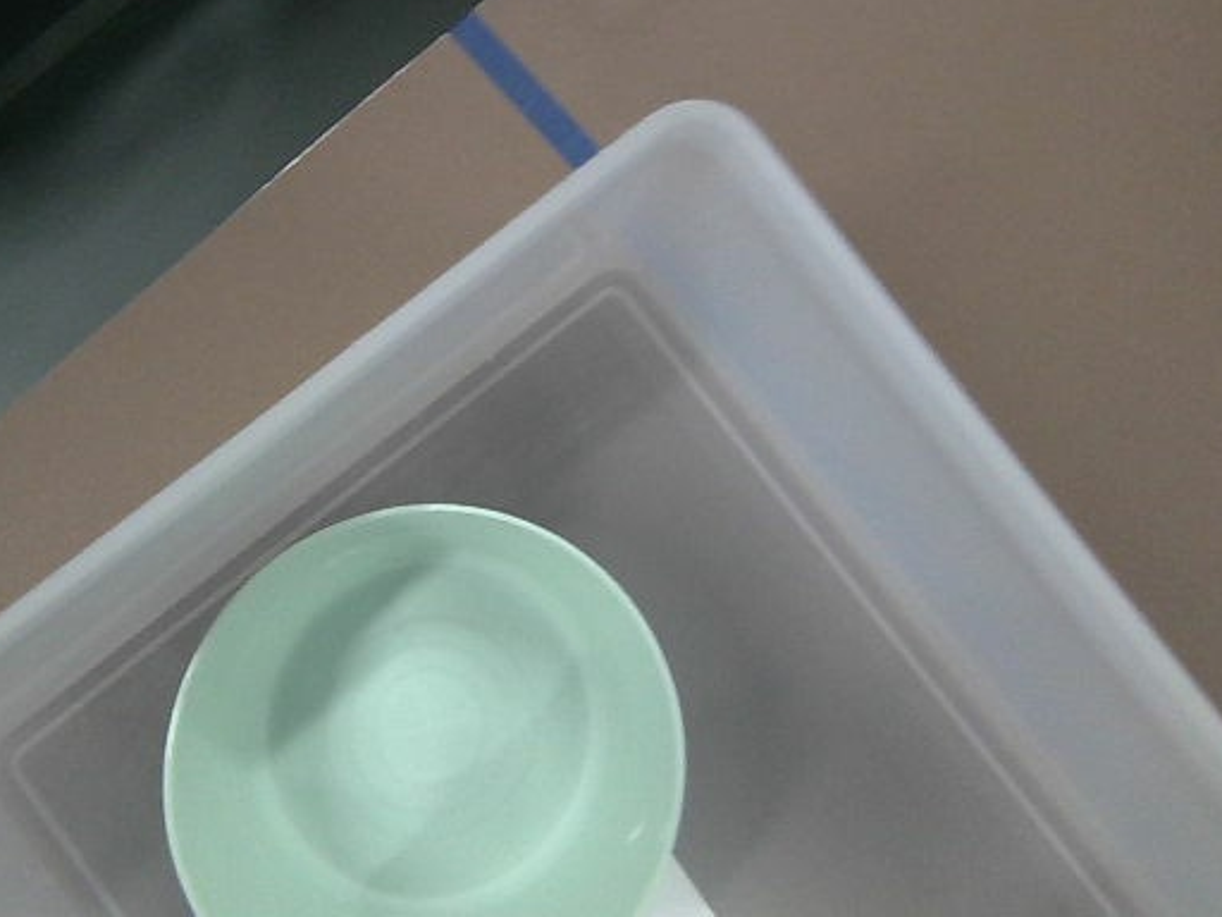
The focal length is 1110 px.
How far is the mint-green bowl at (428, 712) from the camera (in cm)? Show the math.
Actual size ≈ 12.4 cm
Opposite edges: (175, 711), (679, 711)
Apparent size = 679 - 175 = 504 px
Depth = focal length · actual size / apparent size = 1110 · 12.4 / 504 = 27.3 cm
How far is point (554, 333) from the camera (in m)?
0.32
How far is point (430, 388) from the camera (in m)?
0.31
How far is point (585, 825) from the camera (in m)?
0.29
